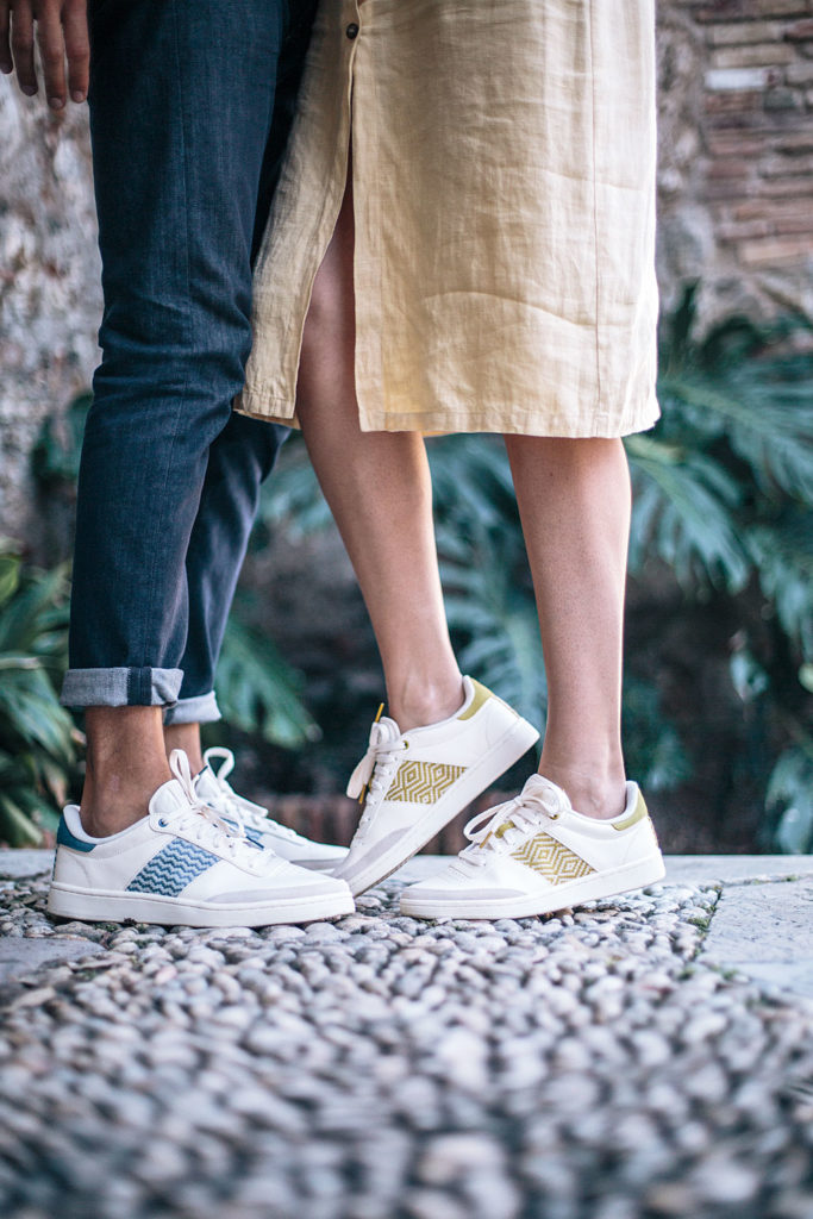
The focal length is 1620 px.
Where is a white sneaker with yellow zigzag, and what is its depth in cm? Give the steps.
Location: (541, 860)
Edges: (404, 892), (652, 830)
Apparent size = √((652 − 404)² + (892 − 830)²) = 256 px
Real size ≈ 25.2 cm
Depth = focal length × real size ÷ apparent size = 1620 × 25.2 ÷ 256 = 159.5 cm
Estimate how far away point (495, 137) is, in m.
1.572
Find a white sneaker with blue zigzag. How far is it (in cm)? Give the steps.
Location: (185, 869)
Edges: (57, 855), (348, 889)
Apparent size = √((348 − 57)² + (889 − 855)²) = 293 px
Real size ≈ 28.3 cm
Depth = focal length × real size ÷ apparent size = 1620 × 28.3 ÷ 293 = 156.5 cm
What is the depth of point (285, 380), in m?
1.652
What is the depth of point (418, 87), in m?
1.609
